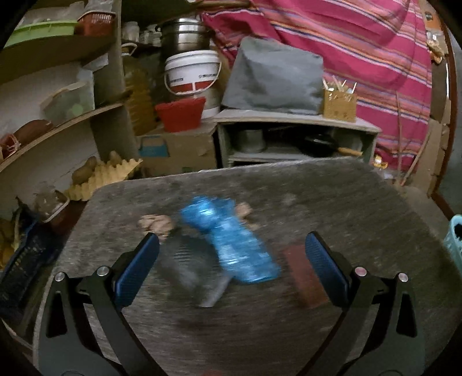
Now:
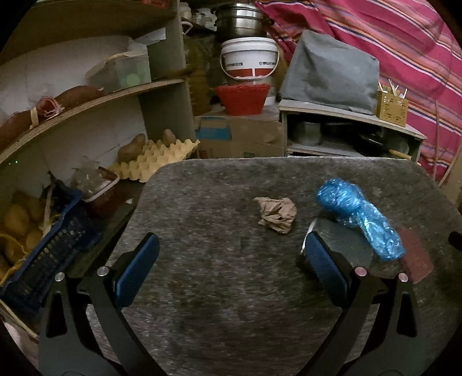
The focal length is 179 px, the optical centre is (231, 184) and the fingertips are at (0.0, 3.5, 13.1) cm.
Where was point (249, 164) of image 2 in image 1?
[159, 183]
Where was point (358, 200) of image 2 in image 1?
[216, 217]
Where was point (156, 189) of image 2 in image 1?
[89, 209]
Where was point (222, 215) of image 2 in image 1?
[125, 230]
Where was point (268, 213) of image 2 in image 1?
[145, 229]
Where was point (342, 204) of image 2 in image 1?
[198, 221]
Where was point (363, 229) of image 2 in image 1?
[215, 247]
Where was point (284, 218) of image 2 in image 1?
[157, 233]
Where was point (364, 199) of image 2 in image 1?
[231, 215]
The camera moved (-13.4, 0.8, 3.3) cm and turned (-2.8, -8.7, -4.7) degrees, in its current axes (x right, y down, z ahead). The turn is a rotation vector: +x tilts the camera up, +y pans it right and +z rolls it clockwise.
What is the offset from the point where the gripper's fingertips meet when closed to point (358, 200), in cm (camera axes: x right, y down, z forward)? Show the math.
Match in image 1: (216, 217)
Lens distortion: too large to triangulate
Depth by eye ≈ 16.4 cm
Right of the camera ≈ 14.3 cm
Down from the camera ≈ 1.8 cm
Offset = (right, down, depth) - fingertips = (14.3, 1.8, 16.4) - (0.0, 3.5, 13.1) = (14.3, -1.7, 3.3) cm
Between the fingers? no
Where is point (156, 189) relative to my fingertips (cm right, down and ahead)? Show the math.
Match in image 1: (89, 209)
Lens distortion: too large to triangulate
Depth by eye ≈ 32.9 cm
Right of the camera ≈ -14.7 cm
Down from the camera ≈ 0.9 cm
Offset = (right, down, depth) - fingertips = (-14.7, 0.9, 32.9) - (0.0, 3.5, 13.1) = (-14.7, -2.6, 19.8) cm
Between the fingers? no
